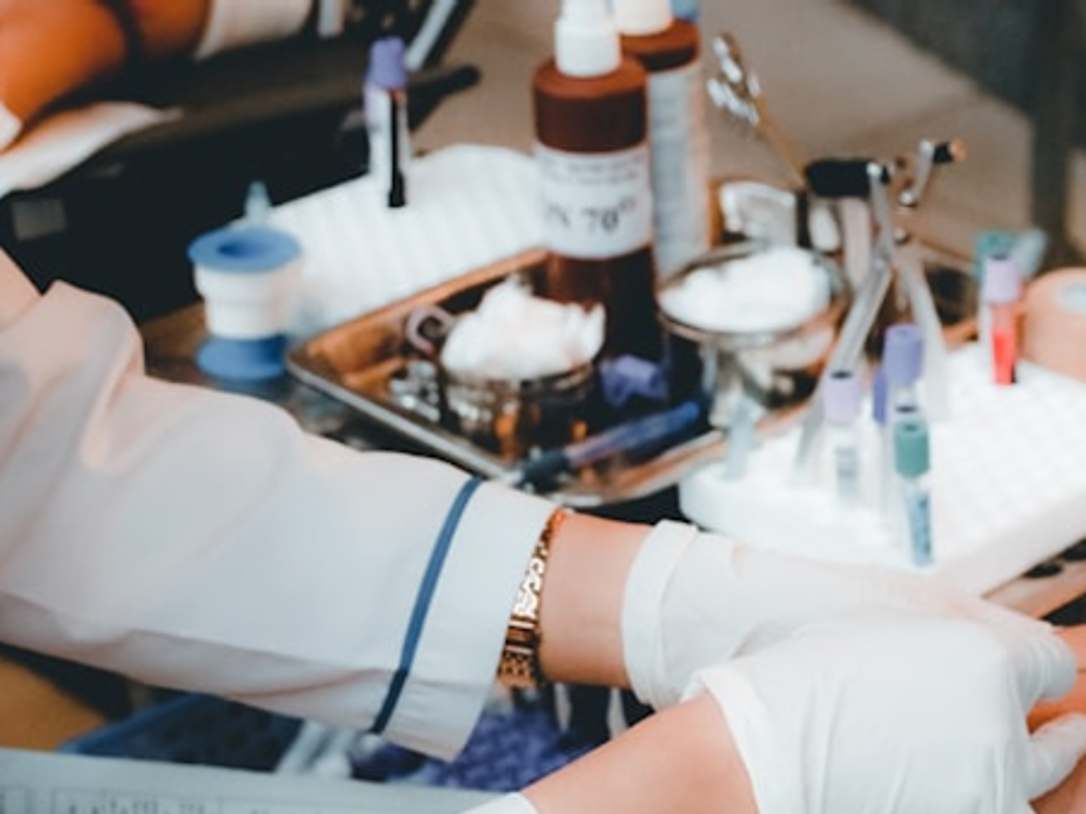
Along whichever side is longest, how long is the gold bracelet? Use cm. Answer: about 6.9 cm
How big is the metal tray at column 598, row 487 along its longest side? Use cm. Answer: about 28.7 cm
